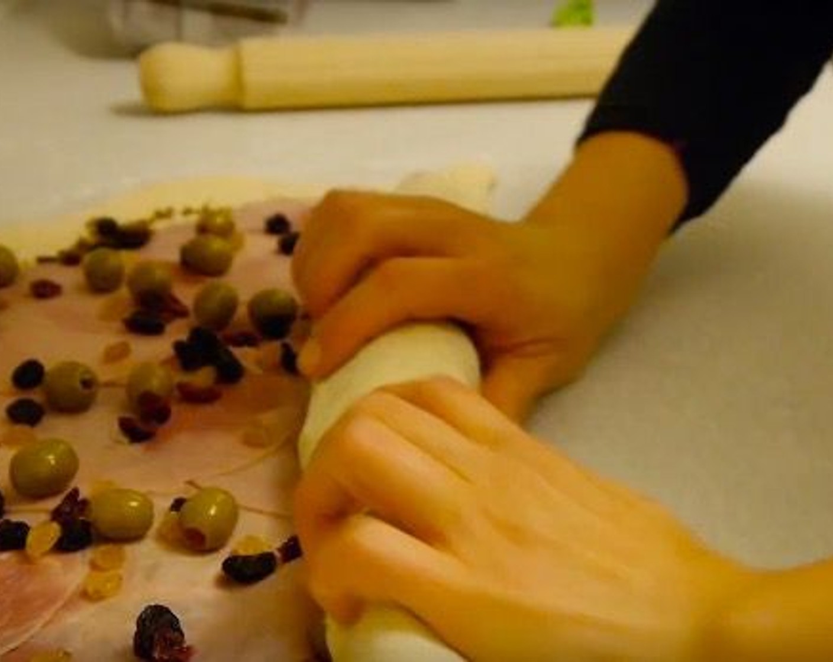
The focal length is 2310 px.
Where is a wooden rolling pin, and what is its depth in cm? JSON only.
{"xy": [382, 67], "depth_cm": 117.3}
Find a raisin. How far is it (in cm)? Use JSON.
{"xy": [250, 567], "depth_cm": 78.3}
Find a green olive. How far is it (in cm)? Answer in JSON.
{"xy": [43, 468], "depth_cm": 81.7}
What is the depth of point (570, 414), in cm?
88.9
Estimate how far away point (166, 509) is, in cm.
81.8
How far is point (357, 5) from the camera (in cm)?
136.5
